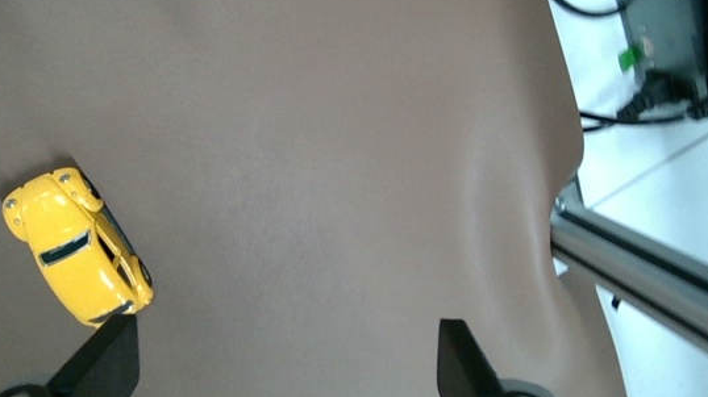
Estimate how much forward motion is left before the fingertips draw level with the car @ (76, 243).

12.3 centimeters

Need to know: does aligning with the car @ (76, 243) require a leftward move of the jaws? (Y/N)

Y

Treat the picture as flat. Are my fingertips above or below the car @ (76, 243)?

below

